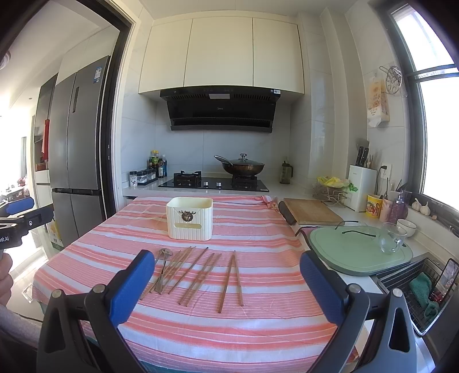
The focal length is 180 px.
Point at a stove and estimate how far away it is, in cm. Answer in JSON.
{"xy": [190, 180], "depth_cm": 128.8}
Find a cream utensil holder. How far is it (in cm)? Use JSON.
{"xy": [190, 215], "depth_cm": 58.8}
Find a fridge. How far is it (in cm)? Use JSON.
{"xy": [82, 175], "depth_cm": 100.6}
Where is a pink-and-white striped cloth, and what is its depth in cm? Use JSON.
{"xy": [281, 329], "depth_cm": 26.2}
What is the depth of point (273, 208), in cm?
96.9
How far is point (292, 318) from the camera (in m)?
0.286
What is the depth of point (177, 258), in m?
0.501
